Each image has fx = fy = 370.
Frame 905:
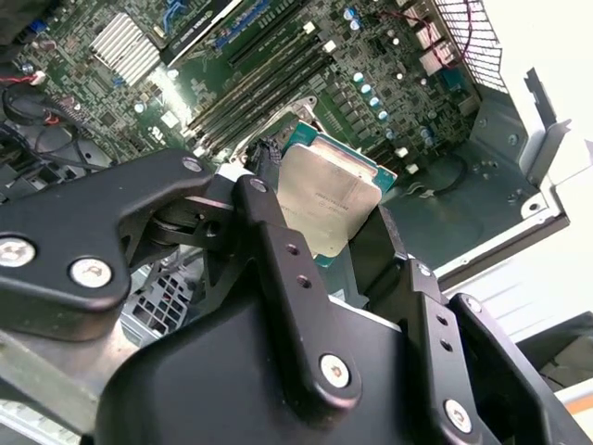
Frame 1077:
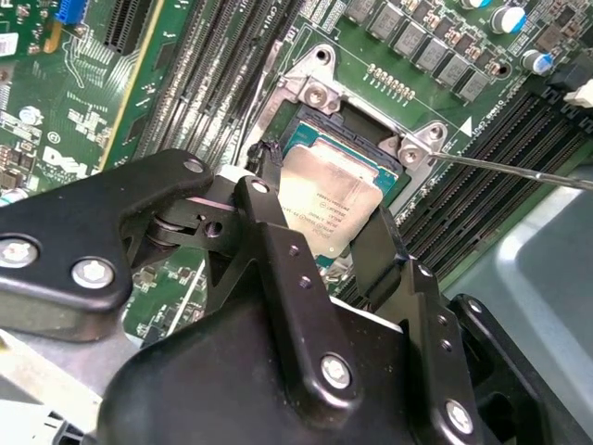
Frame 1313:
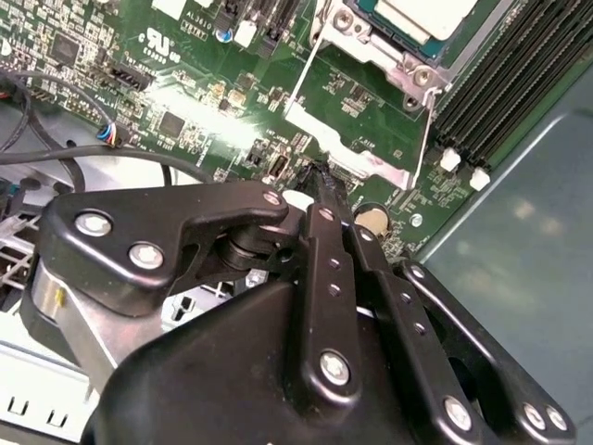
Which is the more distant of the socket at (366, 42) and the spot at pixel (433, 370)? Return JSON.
{"estimate": "socket at (366, 42)"}
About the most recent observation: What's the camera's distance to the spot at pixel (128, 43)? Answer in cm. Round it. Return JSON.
{"estimate_cm": 18}
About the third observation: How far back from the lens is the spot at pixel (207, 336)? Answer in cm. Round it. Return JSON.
{"estimate_cm": 7}
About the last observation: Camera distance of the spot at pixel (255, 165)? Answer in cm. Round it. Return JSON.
{"estimate_cm": 20}
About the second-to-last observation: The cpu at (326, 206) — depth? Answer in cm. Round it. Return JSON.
{"estimate_cm": 15}
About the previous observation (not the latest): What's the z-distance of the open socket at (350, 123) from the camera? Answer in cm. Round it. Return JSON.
{"estimate_cm": 15}
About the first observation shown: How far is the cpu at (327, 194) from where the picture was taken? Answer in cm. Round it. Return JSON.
{"estimate_cm": 15}
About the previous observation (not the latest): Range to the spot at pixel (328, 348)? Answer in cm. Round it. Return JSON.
{"estimate_cm": 7}
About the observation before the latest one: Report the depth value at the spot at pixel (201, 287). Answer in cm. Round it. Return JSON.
{"estimate_cm": 20}
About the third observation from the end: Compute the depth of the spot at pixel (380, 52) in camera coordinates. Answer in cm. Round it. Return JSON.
{"estimate_cm": 31}
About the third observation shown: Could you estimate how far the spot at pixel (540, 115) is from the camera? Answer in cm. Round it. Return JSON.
{"estimate_cm": 19}
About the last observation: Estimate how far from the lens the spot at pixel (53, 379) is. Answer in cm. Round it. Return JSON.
{"estimate_cm": 17}
